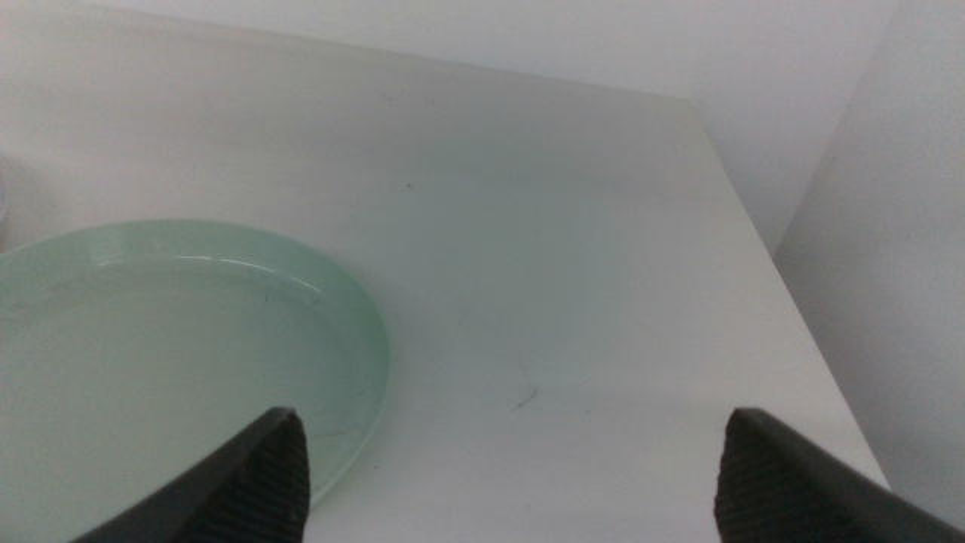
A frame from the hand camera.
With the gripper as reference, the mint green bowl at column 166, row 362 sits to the left.
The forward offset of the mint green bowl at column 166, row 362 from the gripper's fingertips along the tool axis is 15.4 centimeters.
